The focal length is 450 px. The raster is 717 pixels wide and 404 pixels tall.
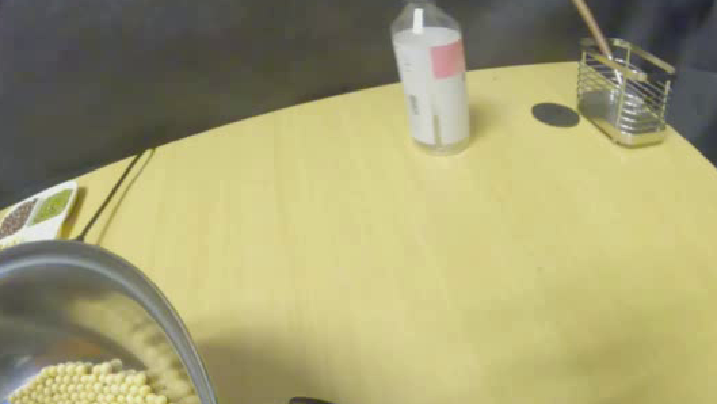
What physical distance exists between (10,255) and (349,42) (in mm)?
465

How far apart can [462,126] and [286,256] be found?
22.1cm

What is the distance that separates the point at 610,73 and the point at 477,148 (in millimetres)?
174

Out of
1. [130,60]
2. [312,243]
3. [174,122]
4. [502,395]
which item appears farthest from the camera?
[174,122]

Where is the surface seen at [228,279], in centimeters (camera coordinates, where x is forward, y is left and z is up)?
(35.7, 11.2, -7.4)

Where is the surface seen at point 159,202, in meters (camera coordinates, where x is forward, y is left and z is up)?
(0.470, 0.229, 0.006)

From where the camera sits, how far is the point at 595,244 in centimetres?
31.8

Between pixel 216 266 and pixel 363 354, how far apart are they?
17.0 centimetres

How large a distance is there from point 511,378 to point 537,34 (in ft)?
1.672

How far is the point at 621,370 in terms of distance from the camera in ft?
0.768

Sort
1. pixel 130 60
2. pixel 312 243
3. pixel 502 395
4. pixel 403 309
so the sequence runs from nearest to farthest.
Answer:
1. pixel 502 395
2. pixel 403 309
3. pixel 312 243
4. pixel 130 60

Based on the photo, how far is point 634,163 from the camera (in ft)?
1.254

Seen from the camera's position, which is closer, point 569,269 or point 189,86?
point 569,269

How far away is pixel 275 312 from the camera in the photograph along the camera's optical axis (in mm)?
322

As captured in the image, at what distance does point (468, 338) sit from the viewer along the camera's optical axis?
0.277m

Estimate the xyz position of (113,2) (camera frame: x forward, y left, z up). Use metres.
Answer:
(0.411, 0.270, 0.291)

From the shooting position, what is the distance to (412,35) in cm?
35.2

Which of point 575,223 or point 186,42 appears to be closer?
point 575,223

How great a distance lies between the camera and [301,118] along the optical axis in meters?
0.545

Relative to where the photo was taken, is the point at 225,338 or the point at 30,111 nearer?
the point at 225,338

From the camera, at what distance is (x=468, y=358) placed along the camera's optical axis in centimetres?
26.5

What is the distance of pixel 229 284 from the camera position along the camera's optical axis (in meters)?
0.353

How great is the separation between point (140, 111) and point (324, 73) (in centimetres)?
25.3
